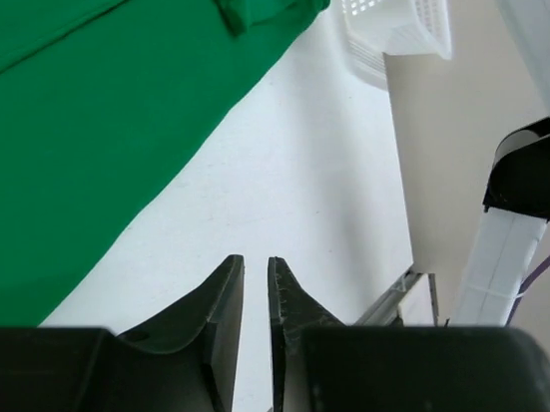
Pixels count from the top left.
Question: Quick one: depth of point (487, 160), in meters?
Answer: 0.692

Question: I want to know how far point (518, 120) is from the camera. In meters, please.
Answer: 0.657

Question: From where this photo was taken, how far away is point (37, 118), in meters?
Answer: 0.204

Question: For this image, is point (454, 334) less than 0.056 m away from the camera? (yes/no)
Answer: yes

